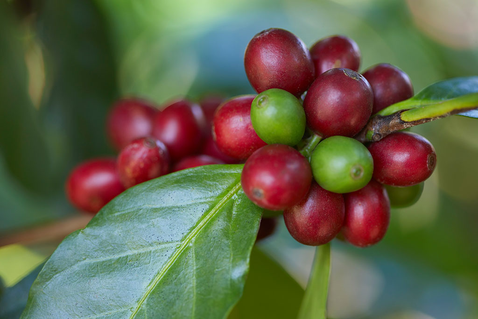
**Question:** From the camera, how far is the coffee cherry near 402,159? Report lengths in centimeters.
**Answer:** 12.1 centimeters.

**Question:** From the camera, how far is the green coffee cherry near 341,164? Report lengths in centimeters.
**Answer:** 11.3 centimeters.

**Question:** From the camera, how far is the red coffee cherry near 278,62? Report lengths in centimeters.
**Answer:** 12.3 centimeters.

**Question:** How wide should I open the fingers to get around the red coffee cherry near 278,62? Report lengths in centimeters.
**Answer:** 1.5 centimeters.

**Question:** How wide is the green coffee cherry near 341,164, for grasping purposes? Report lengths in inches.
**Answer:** 0.5 inches.

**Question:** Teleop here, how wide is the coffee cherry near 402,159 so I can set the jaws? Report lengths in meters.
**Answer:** 0.012 meters.

